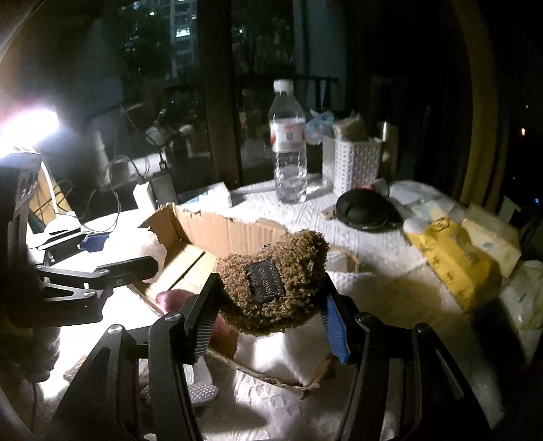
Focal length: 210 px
the spot at pixel column 205, row 201 or the spot at pixel column 277, row 320 nearer to camera
Return JSON. Answer: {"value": "spot at pixel column 277, row 320"}
Checking: how far is the spot at pixel column 181, row 139 from my camera right now (mm)? Return JSON. Answer: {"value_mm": 439}
Not the pixel distance, the real one: how far is the spot at pixel column 181, row 139 from the spot at pixel column 277, row 320 (mm)? Return JSON. Answer: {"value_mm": 474}
Depth to the spot at pixel column 226, row 379, please. (in mm) Return JSON. Answer: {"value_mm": 148}
Depth of the spot at pixel column 340, row 114 from the viewer (mm)? Return JSON. Answer: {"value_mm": 466}
